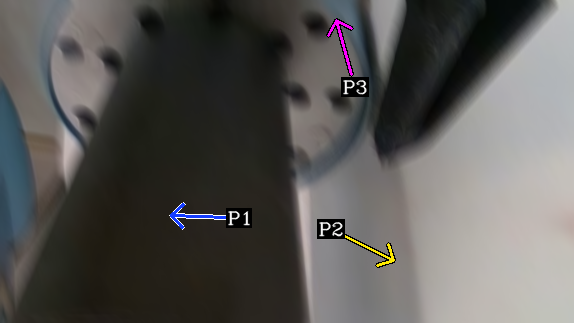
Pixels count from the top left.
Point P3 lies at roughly 0.204 meters from the camera.
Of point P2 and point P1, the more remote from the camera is point P2.
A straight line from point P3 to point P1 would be 0.097 meters long.
